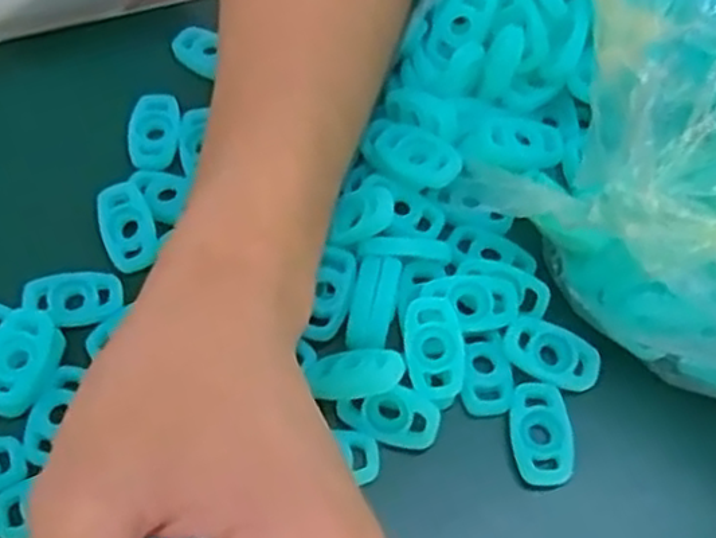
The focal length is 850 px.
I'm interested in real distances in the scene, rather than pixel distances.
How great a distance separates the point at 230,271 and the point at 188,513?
0.213 ft

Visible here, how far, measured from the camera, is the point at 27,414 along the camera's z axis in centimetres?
26.0

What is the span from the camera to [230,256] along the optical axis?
22.8 cm

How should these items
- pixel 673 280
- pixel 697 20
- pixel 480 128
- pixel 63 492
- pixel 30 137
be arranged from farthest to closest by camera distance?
1. pixel 30 137
2. pixel 480 128
3. pixel 673 280
4. pixel 697 20
5. pixel 63 492

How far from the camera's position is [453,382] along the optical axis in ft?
0.879

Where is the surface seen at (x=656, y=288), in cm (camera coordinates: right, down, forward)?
(8.8, 0.6, 25.3)

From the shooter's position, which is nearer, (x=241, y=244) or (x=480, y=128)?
(x=241, y=244)

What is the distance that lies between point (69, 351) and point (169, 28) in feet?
0.594

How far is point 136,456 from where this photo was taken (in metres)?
0.189

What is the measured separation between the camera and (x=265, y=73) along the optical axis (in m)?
0.260

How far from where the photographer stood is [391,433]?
26.4 centimetres

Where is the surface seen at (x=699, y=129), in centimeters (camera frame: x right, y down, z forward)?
(8.8, -3.6, 22.2)

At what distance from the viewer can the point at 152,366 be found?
19.9 cm

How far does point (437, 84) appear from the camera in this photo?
30.3 cm

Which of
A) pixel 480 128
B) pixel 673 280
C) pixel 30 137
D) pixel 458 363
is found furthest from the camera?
pixel 30 137

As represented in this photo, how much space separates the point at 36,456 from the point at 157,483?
0.282 ft

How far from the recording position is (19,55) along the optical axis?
0.377 metres

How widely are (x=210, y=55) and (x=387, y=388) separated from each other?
0.525 ft

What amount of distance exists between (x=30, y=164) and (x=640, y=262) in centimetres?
26.3

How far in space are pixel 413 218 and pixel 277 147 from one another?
0.220ft

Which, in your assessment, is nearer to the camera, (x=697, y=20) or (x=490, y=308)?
(x=697, y=20)

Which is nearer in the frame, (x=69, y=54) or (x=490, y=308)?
(x=490, y=308)

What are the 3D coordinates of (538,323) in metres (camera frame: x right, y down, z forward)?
(0.059, 0.018, 0.280)
